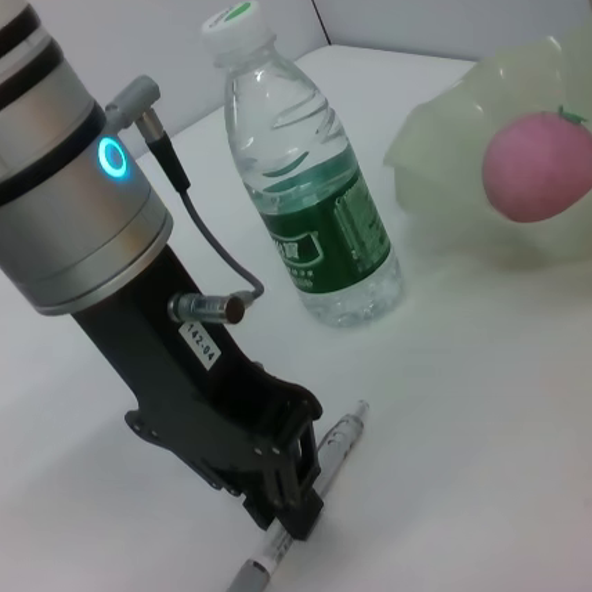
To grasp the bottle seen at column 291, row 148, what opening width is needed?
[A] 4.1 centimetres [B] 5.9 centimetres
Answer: B
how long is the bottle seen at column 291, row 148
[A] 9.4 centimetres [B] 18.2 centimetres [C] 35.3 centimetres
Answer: B
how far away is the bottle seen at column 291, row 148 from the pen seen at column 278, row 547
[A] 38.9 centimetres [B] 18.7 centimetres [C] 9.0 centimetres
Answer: B
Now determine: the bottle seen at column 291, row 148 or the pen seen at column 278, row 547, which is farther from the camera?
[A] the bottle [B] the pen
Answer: A
